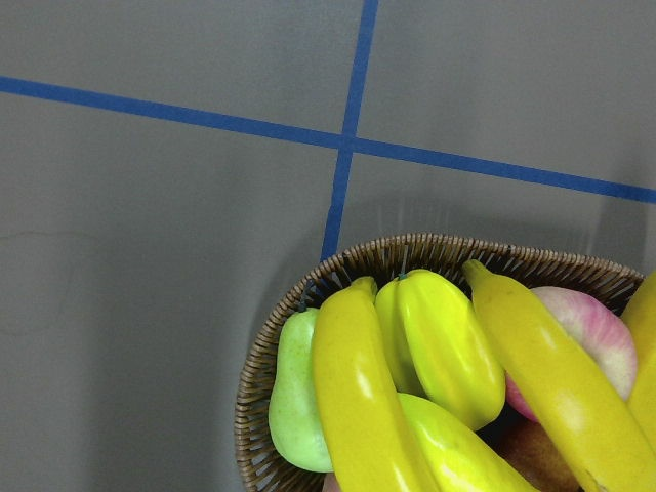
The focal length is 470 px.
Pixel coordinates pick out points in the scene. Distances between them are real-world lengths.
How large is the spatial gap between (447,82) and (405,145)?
0.173 feet

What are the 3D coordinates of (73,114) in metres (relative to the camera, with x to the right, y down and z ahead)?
(-0.169, -0.086, 0.313)

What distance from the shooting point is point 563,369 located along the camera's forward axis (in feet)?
0.71

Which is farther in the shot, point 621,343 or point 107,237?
point 107,237

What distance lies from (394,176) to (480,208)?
2.55 inches

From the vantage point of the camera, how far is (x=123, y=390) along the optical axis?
31.9 cm

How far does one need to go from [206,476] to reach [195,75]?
273 mm

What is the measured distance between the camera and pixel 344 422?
0.21 meters

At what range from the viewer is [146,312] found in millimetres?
319

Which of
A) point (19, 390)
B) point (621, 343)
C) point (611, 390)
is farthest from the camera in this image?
point (19, 390)

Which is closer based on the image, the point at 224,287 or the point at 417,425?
the point at 417,425

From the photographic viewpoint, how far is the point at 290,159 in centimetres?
32.3

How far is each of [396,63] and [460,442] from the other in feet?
0.80

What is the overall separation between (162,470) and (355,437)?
7.11 inches

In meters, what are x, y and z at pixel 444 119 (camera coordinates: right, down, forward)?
(0.081, -0.087, 0.330)

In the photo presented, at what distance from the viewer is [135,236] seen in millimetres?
317

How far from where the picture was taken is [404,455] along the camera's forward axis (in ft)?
0.68

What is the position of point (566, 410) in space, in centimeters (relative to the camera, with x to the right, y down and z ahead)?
(10.6, 7.4, 20.9)

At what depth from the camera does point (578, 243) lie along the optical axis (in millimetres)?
337

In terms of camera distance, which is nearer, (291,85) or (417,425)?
(417,425)

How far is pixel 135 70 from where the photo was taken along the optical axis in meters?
0.32

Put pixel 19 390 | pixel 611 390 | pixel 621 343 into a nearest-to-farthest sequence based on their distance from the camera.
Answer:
1. pixel 611 390
2. pixel 621 343
3. pixel 19 390

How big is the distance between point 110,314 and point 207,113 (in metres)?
0.15
